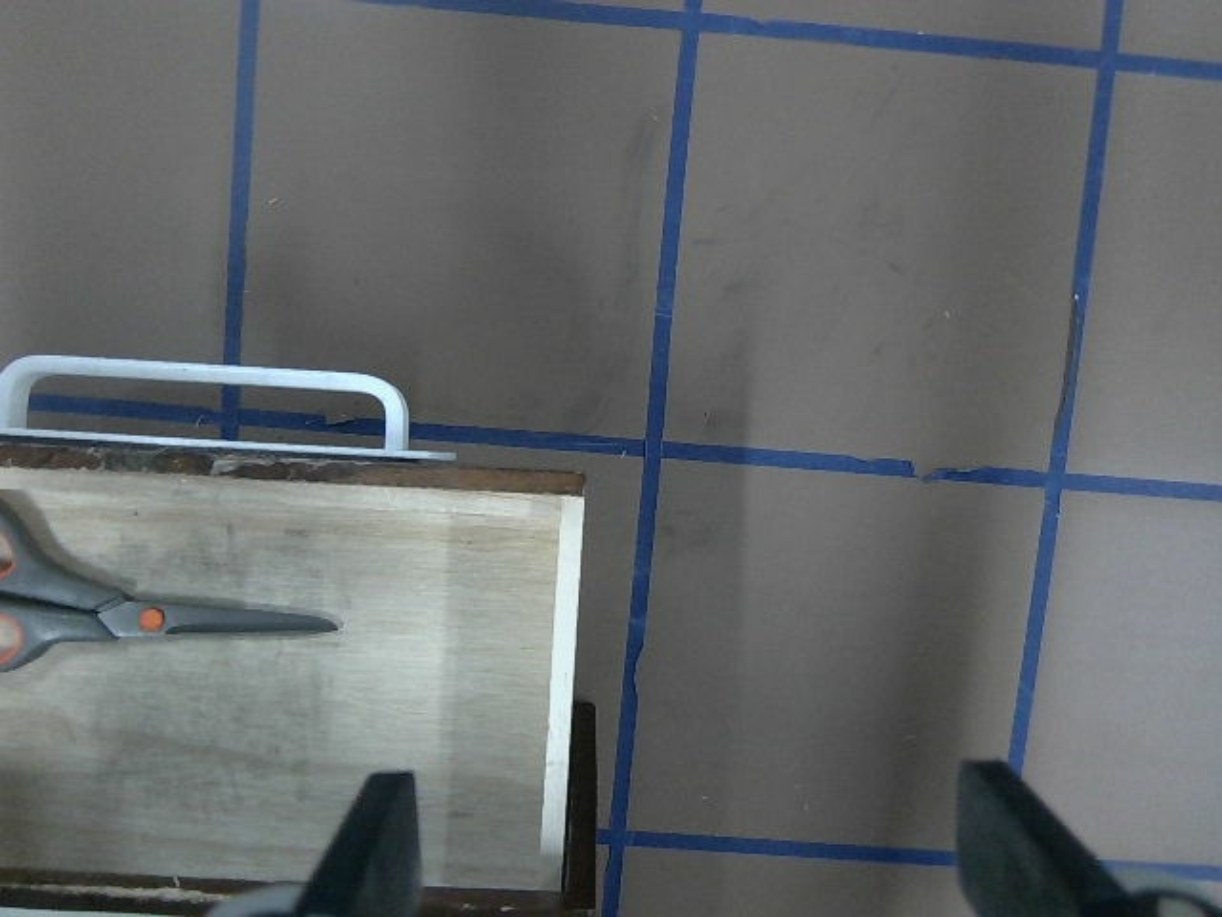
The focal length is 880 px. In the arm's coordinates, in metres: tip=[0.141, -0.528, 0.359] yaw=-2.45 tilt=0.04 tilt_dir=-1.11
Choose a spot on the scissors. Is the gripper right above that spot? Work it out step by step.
Scissors: at (52, 606)
Where the gripper would land: (631, 525)
Gap right in the image ≈ -0.261 m
Gap up in the image ≈ -0.016 m
Image right, in the arm's axes = (cos(yaw), sin(yaw)) = (cos(-2.45), sin(-2.45)) = (-0.770, -0.638)
Image up, in the arm's axes = (-sin(yaw), cos(yaw)) = (0.638, -0.770)
Move = gap right * image right + gap up * image up = -0.261 * (-0.770, -0.638) + (-0.016) * (0.638, -0.770) = (0.191, 0.179) m
Target = tip + move = (0.141, -0.528) + (0.191, 0.179) = (0.332, -0.349) m
Length of the move = sqrt(0.191^2 + 0.179^2) = 0.262 m
Lined up (within 0.02 m)? 0.262 >= 0.02, so no
